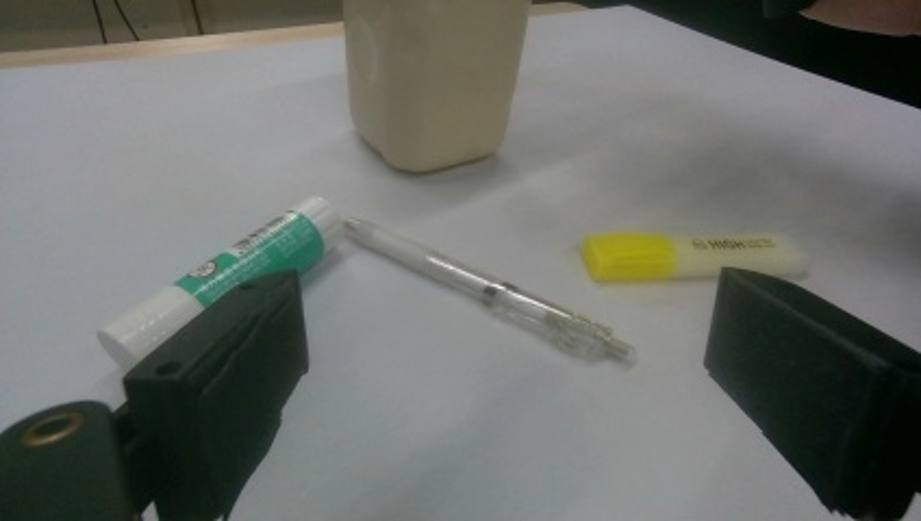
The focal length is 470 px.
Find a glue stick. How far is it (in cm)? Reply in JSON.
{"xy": [289, 244], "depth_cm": 19.0}
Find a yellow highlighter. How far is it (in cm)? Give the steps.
Location: (622, 255)
Endpoints: (694, 238), (695, 277)
Size in the image = √((695 - 694)² + (277 - 238)²) = 39 px
Physical size ≈ 2.0 cm
Distance = focal length · physical size / size in the image = 470 · 2.0 / 39 = 24.1 cm
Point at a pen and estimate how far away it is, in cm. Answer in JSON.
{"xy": [576, 333], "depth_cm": 19.7}
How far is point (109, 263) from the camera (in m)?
0.199
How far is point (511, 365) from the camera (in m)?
0.184
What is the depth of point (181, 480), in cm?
6.1
